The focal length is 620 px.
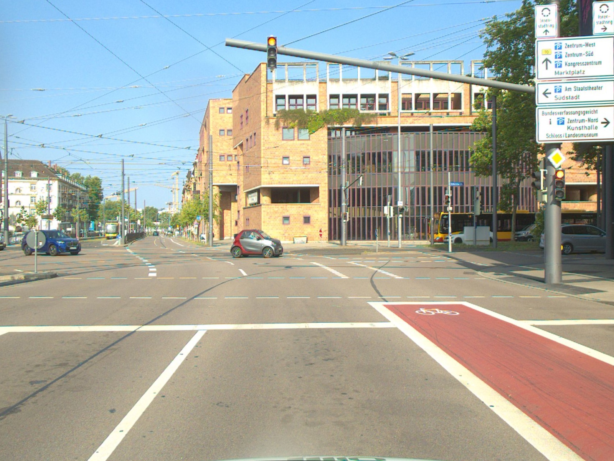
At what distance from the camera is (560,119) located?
59.3 ft

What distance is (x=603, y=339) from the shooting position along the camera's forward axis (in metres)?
8.80

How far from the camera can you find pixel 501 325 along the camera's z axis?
32.8 ft

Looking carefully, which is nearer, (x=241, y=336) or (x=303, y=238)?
(x=241, y=336)

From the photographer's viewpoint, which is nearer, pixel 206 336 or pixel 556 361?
pixel 556 361

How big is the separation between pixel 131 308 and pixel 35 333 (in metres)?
2.94

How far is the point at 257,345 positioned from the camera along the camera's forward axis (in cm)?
809

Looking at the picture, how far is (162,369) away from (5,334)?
3.40m

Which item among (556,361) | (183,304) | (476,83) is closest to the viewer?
(556,361)

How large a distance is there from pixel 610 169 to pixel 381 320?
24041mm

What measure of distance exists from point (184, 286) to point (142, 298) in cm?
296

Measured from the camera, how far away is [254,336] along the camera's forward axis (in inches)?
345

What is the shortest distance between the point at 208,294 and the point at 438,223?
44628 millimetres

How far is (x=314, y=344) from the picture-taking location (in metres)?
8.26

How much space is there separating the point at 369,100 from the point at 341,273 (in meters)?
56.5

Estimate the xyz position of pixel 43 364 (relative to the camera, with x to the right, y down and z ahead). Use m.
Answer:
(-2.91, 1.41, 6.84)

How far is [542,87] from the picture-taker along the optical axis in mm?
18155

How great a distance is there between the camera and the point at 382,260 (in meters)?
29.7

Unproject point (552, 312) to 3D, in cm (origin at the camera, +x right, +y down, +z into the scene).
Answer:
(460, 147, 1166)

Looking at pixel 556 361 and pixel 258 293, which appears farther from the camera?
pixel 258 293

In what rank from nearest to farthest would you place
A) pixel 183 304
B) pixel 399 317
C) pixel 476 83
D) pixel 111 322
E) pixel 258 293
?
pixel 111 322
pixel 399 317
pixel 183 304
pixel 258 293
pixel 476 83

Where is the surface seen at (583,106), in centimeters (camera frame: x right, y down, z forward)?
(802, -341, 1800)

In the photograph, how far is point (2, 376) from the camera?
630cm
